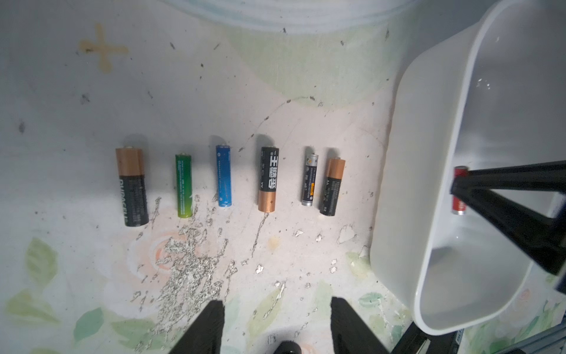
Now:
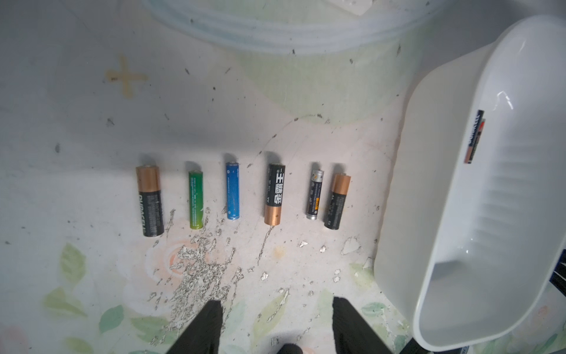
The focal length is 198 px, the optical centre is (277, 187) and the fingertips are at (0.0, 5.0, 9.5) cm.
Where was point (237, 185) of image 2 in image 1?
[228, 169]
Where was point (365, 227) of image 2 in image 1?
[360, 214]
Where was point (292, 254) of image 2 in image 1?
[288, 244]
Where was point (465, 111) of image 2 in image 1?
[455, 92]
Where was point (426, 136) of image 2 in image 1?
[417, 119]
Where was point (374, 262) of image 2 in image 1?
[370, 251]
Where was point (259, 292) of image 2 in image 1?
[254, 287]
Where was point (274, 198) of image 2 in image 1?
[268, 183]
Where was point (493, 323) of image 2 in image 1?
[485, 305]
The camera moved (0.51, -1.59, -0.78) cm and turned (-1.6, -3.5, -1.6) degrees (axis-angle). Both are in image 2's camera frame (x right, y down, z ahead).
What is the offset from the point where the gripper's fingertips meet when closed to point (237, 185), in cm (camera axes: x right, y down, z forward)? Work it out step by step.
In image 1: (228, 169)
Lens distortion: small, but non-square pixels can throw off triangulation
Depth ≈ 15.8 cm
Right of the camera = (x - centre x) * depth / focal length = (237 - 277) * 15.8 / 198 = -3.2 cm
Down from the camera = (y - centre y) * depth / focal length = (185 - 187) * 15.8 / 198 = -0.2 cm
From the fingertips = (right, down, depth) - fingertips = (-3.2, -0.2, 15.8) - (0.0, 5.0, 9.5) = (-3.2, -5.2, 6.3) cm
Would the fingertips close on that exact spot? no
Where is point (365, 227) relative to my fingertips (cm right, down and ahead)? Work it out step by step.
In image 1: (360, 214)
Lens distortion: small
Corrected for the turn = (360, 214) rotated by (1.6, 3.5, 1.6) degrees = (374, 212)
Parallax in y = 212 - 227 = -15 px
Pixels from centre = 212 - 187 = 25 px
Depth = (focal length * move down - pixels from centre * move ahead) / parallax = (198 * (-1.59) - 25 * (-0.78)) / (-15) = (-314.82 - (-19.5)) / (-15) = -295.32 / (-15) = 19.7 cm
Right of the camera ≈ 8.8 cm
Down from the camera ≈ 3.7 cm
From the fingertips = (right, down, depth) - fingertips = (8.8, 3.7, 19.7) - (0.0, 5.0, 9.5) = (8.8, -1.3, 10.2) cm
Would the fingertips close on that exact spot? no
